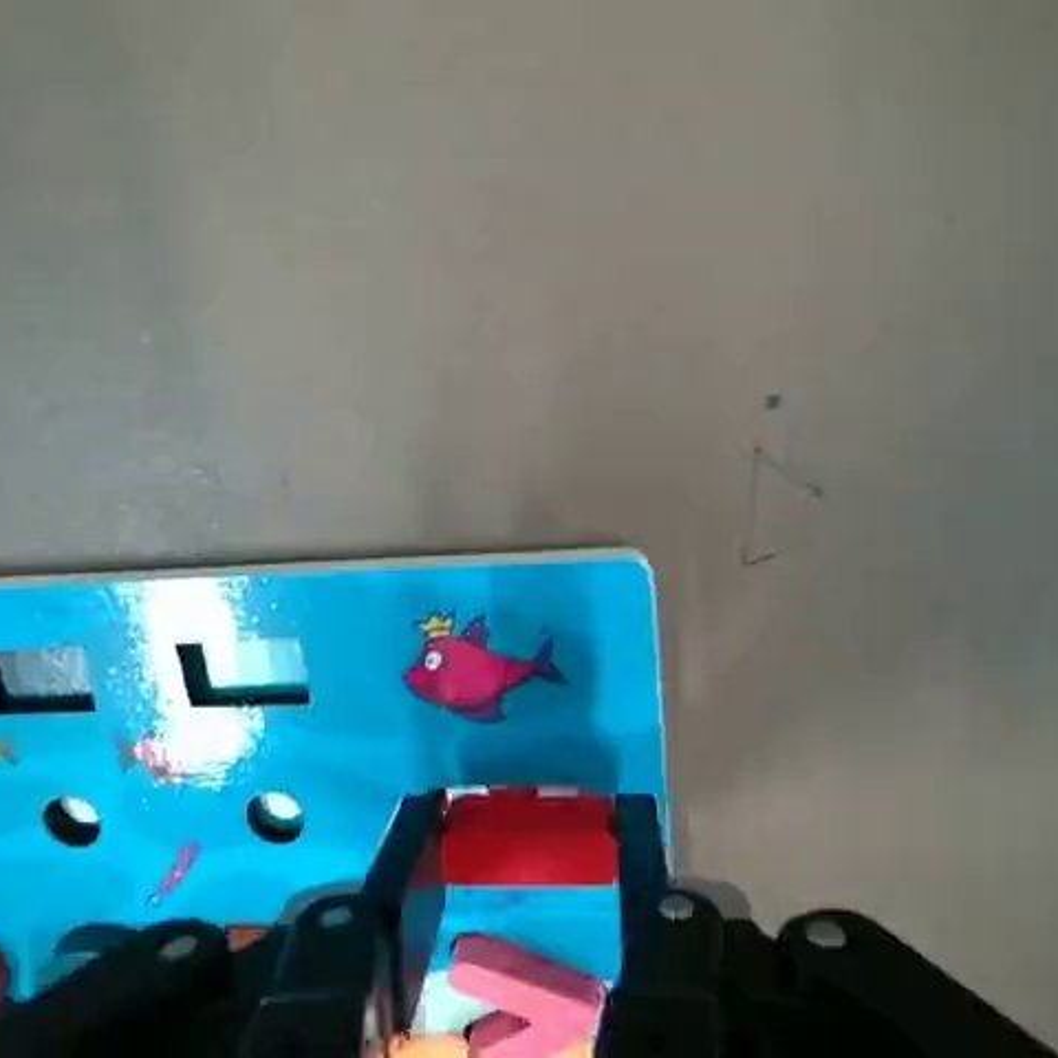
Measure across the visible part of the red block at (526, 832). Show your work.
Actual size ≈ 1.7 cm
Edge pixels: (526, 790), (526, 887)
Apparent size = 887 − 790 = 97 px
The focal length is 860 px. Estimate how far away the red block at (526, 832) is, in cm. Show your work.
Distance = focal length × actual size ÷ apparent size = 860 × 1.7 ÷ 97 = 15.1 cm
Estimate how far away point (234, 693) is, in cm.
17.3
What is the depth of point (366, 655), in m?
0.168
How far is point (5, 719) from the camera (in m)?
0.178
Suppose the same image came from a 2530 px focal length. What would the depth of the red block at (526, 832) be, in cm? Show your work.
Distance = focal length × actual size ÷ apparent size = 2530 × 1.7 ÷ 97 = 44.3 cm
